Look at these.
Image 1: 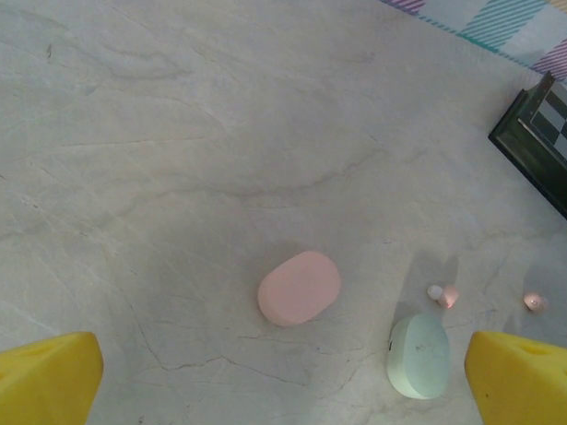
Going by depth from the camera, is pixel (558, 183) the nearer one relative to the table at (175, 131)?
No.
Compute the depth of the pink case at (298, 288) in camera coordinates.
Roughly 24 cm from the viewpoint.
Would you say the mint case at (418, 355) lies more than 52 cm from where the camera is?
No.
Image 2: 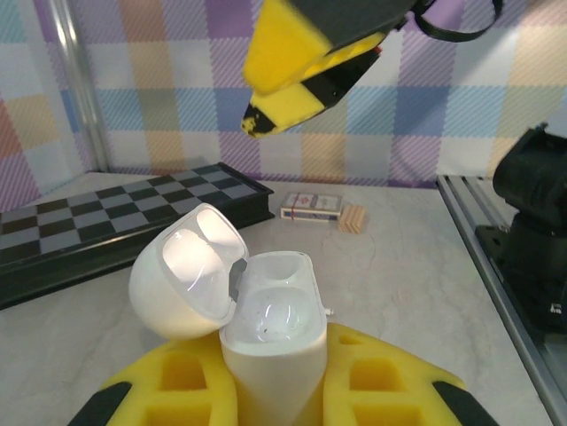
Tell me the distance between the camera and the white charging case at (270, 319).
Estimated at 7 cm.
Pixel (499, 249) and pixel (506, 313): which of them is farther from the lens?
That would be pixel (499, 249).
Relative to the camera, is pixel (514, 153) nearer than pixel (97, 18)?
Yes.
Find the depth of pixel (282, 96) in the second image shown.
26 cm from the camera.
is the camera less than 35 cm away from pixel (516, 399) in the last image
Yes.
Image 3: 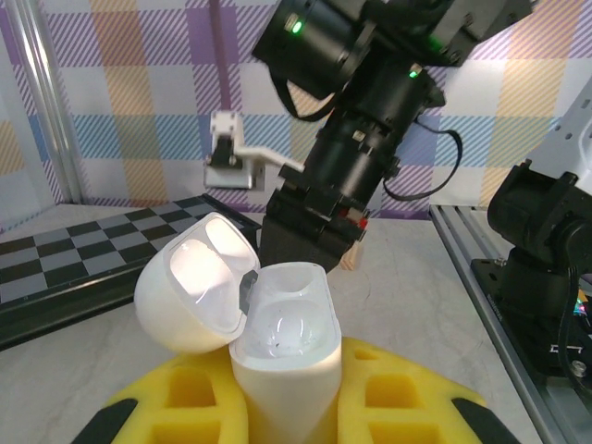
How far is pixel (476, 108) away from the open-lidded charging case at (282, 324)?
It's about 66 cm.
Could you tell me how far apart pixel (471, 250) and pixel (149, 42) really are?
About 64 cm.
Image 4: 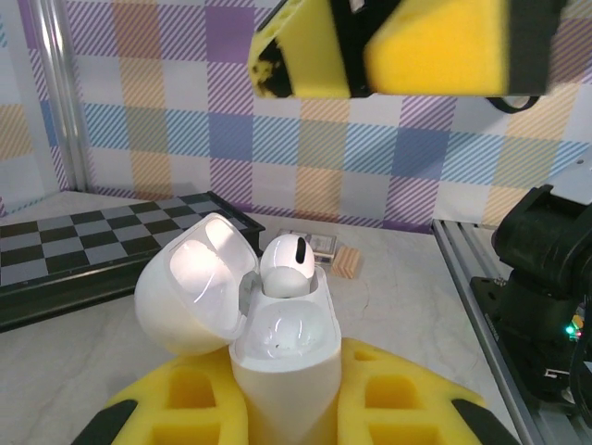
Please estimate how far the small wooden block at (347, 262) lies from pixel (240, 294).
Around 42 cm, point to point.
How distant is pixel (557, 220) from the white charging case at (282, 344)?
I'd say 35 cm.
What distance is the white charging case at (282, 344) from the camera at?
Looks like 6 cm.
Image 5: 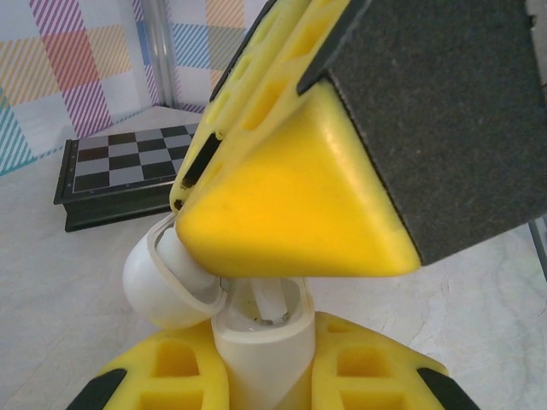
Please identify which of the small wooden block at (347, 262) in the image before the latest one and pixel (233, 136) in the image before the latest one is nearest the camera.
The small wooden block at (347, 262) in the image before the latest one, it seems.
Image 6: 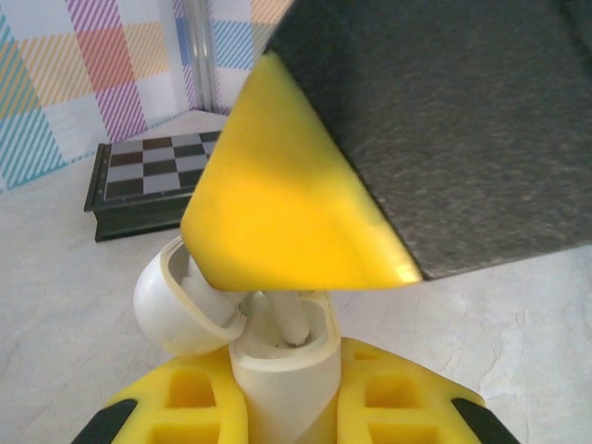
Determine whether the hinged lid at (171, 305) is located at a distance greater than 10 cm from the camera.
No.
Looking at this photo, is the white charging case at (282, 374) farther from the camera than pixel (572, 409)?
No.
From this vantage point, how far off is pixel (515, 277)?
It's about 35 cm away.
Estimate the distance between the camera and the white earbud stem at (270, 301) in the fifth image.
Looks like 6 cm.
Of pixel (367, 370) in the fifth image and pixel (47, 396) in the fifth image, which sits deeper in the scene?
Pixel (47, 396) in the fifth image is more distant.
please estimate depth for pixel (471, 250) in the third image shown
Maybe 52 cm.
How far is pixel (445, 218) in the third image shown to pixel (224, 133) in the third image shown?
That's roughly 50 cm.
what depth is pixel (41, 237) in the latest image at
About 40 cm from the camera.
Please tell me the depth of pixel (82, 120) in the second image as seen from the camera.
About 75 cm.
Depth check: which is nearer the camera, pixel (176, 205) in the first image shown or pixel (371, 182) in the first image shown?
Pixel (176, 205) in the first image shown is the nearer one.
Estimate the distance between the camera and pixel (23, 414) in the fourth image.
Its depth is about 27 cm.
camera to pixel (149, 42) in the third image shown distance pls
Roughly 65 cm from the viewpoint.
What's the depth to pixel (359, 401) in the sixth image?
I'd say 6 cm.
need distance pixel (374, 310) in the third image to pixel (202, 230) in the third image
It comes to 34 cm.
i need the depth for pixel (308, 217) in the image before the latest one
5 cm.
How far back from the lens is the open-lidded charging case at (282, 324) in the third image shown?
7 cm, roughly.
